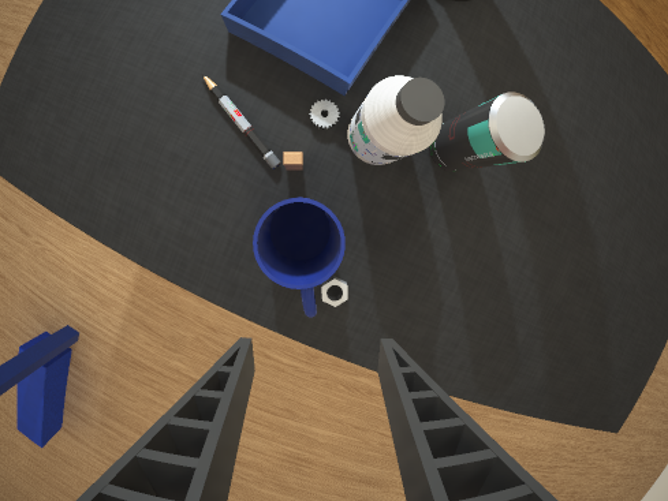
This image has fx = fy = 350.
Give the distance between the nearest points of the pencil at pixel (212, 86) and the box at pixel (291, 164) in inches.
0.2
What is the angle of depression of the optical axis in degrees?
80
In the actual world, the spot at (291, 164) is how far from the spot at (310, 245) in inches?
3.8
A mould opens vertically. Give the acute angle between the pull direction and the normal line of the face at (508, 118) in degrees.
0
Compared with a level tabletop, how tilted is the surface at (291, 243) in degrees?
0
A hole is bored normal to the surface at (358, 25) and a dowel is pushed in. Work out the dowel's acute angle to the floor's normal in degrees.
0
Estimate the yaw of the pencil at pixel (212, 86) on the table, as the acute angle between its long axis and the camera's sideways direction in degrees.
51
